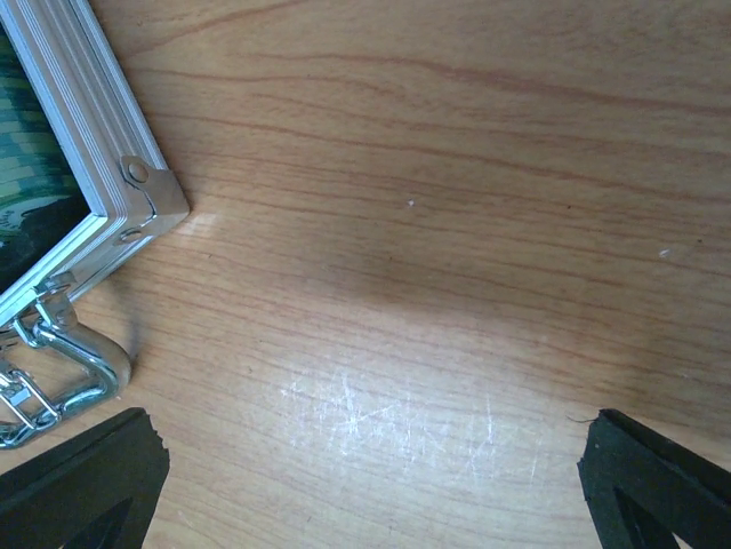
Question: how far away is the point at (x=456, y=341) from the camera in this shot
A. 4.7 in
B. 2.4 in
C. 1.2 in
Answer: A

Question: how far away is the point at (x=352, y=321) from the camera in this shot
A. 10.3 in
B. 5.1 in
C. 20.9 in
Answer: B

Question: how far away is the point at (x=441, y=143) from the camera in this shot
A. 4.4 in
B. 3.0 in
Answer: A

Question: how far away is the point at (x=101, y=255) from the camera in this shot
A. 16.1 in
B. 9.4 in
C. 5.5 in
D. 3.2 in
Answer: C

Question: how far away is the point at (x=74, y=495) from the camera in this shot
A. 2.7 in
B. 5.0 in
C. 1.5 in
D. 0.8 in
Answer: A

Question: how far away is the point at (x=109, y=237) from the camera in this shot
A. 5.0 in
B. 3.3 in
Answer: A

